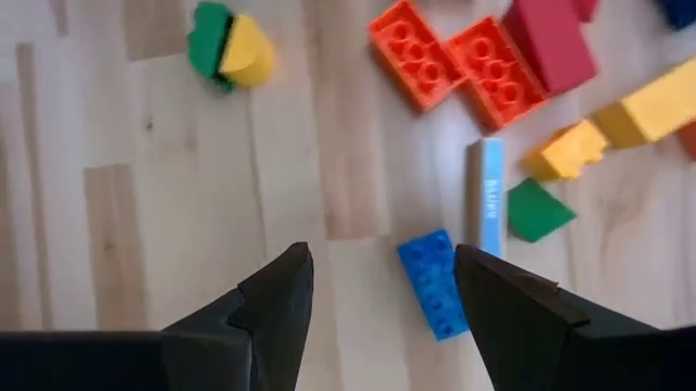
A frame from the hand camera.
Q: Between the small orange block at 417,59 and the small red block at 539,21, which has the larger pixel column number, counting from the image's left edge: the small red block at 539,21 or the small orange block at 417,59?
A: the small red block
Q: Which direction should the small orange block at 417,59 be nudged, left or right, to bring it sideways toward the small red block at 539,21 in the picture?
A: right
